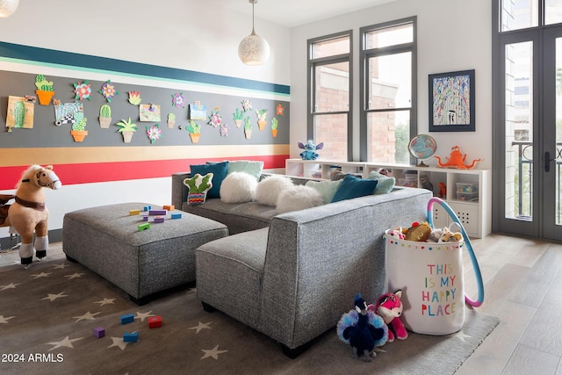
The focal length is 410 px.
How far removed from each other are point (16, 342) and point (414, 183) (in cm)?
408

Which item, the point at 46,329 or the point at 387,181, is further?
the point at 387,181

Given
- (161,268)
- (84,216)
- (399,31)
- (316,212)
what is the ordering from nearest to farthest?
(316,212)
(161,268)
(84,216)
(399,31)

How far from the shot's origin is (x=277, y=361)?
1.88 metres

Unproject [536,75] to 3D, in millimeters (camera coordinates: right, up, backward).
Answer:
(2548, 1110, -4043)

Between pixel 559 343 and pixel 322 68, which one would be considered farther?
pixel 322 68

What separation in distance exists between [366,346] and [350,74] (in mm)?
4355

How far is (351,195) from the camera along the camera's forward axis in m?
2.65

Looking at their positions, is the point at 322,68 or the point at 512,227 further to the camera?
the point at 322,68

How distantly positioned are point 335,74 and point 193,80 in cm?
205

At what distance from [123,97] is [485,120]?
3929mm

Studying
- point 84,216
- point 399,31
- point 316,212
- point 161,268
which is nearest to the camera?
point 316,212

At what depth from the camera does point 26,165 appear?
12.5 feet

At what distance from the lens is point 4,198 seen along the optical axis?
3508 millimetres

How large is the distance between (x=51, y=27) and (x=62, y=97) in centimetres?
66

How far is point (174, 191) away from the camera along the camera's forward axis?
4156 mm

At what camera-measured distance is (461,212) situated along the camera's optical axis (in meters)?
4.34

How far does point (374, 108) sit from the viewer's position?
17.8 feet

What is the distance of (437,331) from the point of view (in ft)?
6.91

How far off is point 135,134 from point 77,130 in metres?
0.61

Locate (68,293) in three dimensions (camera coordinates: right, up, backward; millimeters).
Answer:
(-1416, -709, -2711)

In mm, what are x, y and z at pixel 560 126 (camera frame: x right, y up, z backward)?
(2719, 598, -3947)

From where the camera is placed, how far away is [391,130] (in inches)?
207
